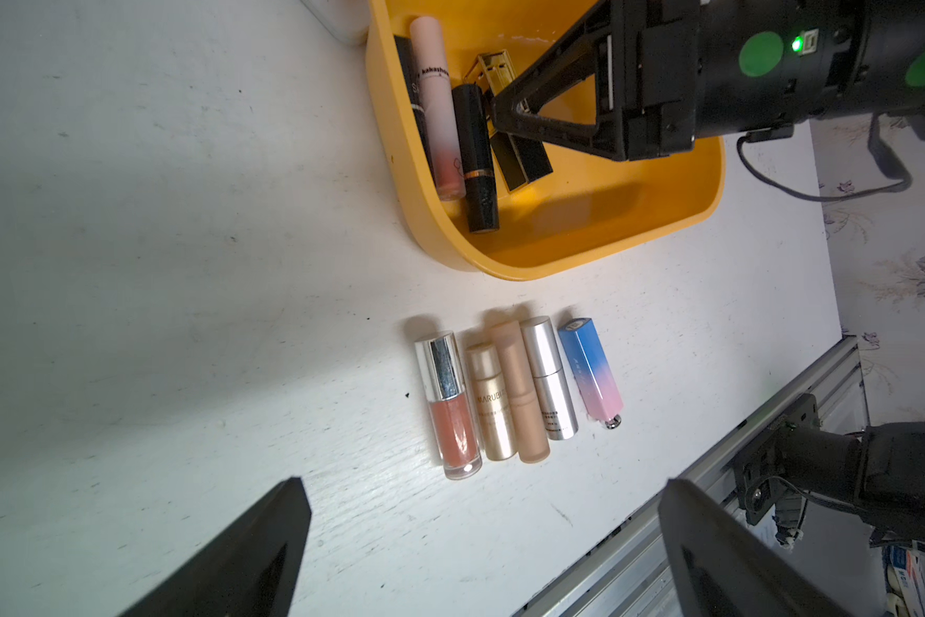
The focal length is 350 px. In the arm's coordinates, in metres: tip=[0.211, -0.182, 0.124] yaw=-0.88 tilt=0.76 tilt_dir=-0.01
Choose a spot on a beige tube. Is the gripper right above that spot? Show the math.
Beige tube: pixel (528, 421)
Spot straight below the gripper: (387, 414)
Error right in the picture ≈ 0.081 m
Error up in the picture ≈ -0.010 m
Picture right, in the arm's axes = (cos(yaw), sin(yaw)) = (cos(-0.88), sin(-0.88)) = (0.637, -0.771)
Picture up, in the arm's axes = (-sin(yaw), cos(yaw)) = (0.771, 0.637)
Move = error right × picture right + error up × picture up = 0.081 × (0.637, -0.771) + (-0.010) × (0.771, 0.637) = (0.044, -0.069) m
New position = tip + move = (0.211, -0.182) + (0.044, -0.069) = (0.255, -0.251) m
Distance to move = √(0.044² + (-0.069)²) = 0.082 m
Lined up (within 0.02 m)? 0.082 ≥ 0.02, so no
